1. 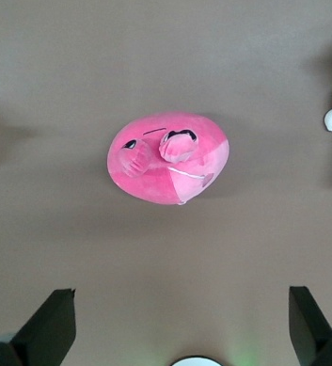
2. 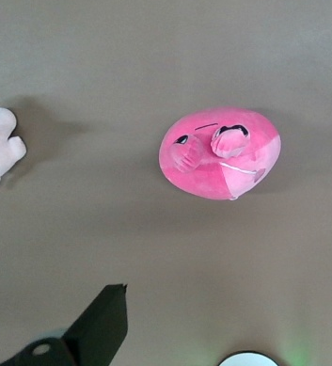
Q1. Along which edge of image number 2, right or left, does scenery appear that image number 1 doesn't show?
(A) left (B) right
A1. A

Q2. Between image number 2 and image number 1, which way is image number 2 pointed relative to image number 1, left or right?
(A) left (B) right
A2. A

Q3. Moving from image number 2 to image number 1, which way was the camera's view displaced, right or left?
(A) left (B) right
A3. B

